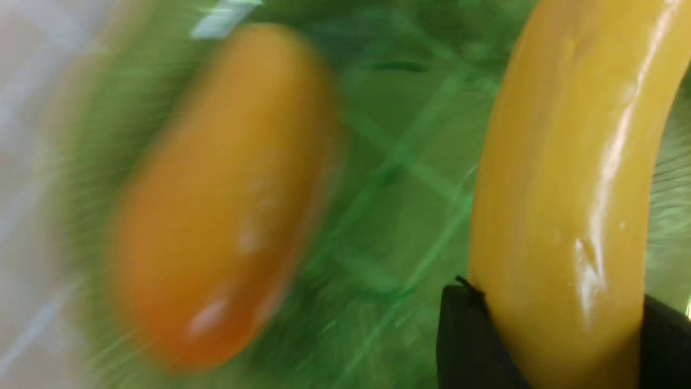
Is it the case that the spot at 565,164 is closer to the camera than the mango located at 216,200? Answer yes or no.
yes
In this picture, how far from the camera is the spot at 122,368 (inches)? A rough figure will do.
8 inches
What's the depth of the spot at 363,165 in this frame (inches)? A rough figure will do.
9 inches
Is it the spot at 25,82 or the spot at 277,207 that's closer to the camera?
the spot at 277,207
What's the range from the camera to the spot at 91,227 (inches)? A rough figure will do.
9 inches
